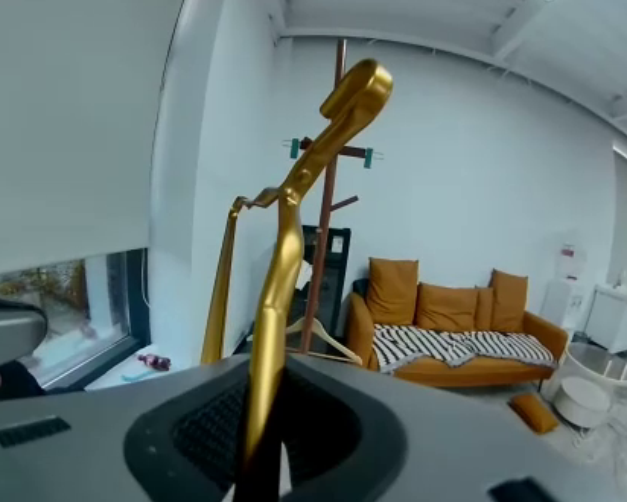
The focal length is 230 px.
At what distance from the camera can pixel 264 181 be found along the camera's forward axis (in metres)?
1.850

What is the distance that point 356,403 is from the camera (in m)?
0.068

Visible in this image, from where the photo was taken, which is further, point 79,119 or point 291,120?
point 291,120

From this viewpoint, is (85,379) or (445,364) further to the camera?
(445,364)

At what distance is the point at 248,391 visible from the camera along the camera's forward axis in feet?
0.287

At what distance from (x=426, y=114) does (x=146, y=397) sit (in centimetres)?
229.7

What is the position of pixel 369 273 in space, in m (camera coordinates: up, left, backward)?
(-0.175, -0.443, -1.840)

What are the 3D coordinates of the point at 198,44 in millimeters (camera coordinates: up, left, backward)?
(940, 476, -730)

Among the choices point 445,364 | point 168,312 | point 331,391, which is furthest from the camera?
point 445,364

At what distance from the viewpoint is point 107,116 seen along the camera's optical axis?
50.9cm

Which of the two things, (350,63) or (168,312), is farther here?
(350,63)

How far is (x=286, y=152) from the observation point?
1814mm

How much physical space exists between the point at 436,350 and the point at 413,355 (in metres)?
0.189

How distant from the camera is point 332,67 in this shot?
1710mm

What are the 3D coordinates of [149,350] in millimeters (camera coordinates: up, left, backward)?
(-498, 770, -886)

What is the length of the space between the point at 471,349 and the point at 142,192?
2.104 m

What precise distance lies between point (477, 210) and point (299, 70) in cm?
194.6

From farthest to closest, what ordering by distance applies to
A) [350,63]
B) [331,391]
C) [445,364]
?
[350,63]
[445,364]
[331,391]

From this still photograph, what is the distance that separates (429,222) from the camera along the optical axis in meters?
1.831

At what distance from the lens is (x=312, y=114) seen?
1773 millimetres

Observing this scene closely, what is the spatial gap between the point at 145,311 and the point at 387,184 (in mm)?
1858

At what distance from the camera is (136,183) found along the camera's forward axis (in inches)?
28.24

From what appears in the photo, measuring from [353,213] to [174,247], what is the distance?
1.375 m
